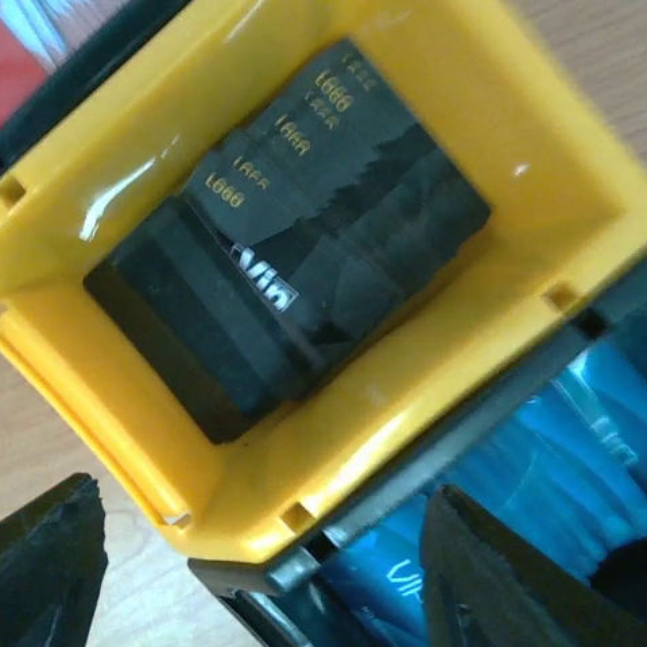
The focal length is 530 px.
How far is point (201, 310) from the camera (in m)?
0.20
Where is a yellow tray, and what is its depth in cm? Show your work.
Location: (577, 209)
Edge pixels: (68, 419), (531, 34)
Size in pixels = sqrt((531 - 68)**2 + (419 - 34)**2) = 602 px
Actual size ~ 16.9 cm
Depth = focal length * actual size / size in pixels = 530 * 16.9 / 602 = 14.9 cm
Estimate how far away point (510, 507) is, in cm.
18.8
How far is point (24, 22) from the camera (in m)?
0.19
